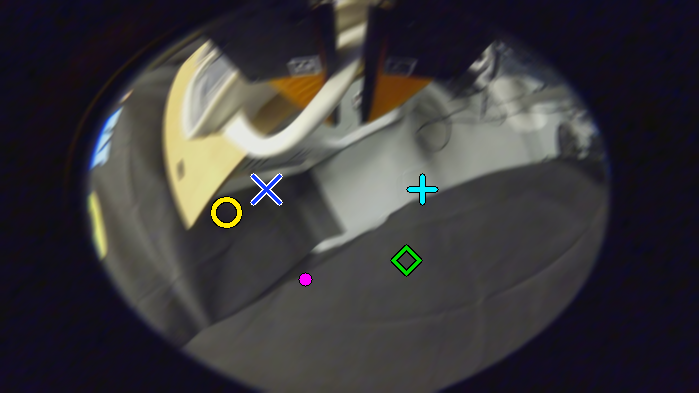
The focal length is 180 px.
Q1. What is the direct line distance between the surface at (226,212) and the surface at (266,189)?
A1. 33.3 cm

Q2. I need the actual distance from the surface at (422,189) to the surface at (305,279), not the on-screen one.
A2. 86.6 cm

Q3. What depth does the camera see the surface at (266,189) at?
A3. 102.3 cm

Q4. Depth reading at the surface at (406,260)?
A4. 51.2 cm

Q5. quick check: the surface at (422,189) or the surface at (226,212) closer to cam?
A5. The surface at (226,212)

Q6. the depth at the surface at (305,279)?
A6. 65.4 cm

